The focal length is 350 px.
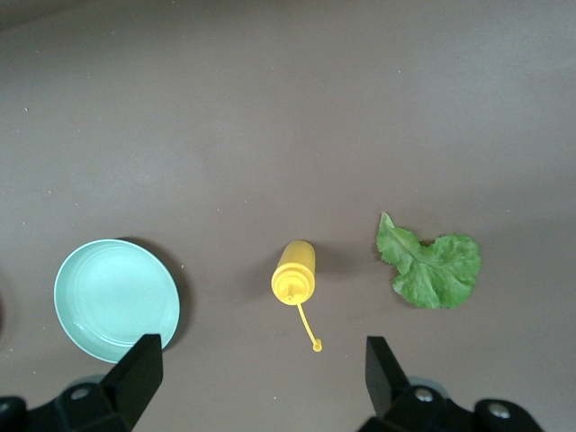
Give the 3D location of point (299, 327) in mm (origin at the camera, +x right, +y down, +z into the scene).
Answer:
(14, 168, 534)

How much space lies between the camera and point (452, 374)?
525mm

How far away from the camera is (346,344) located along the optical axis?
20.93 inches

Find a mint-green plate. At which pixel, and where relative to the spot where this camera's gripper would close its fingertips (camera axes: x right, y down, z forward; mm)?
(115,299), offset (-265, 69, 382)

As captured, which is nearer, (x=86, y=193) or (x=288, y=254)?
(x=288, y=254)

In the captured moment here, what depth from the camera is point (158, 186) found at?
1.707 ft

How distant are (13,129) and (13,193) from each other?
9.8 cm

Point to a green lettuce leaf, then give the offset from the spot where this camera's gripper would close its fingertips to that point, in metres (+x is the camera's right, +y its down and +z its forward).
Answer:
(432, 270), offset (0.213, 0.016, 0.330)

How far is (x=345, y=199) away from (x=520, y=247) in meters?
0.257

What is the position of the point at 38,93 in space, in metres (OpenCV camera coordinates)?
(-0.377, -0.186, 0.516)

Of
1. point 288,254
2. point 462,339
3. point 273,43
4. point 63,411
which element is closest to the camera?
point 63,411

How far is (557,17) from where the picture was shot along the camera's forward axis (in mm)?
445

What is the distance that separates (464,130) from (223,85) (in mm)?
340

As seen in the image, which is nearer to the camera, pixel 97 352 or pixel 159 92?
pixel 159 92

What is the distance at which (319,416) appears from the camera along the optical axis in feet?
1.815

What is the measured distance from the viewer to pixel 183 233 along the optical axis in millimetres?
527

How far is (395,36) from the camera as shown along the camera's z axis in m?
0.463

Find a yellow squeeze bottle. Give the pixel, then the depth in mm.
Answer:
(293, 272), 370 mm

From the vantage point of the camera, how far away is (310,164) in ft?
1.629

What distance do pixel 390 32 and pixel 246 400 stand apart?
23.22 inches
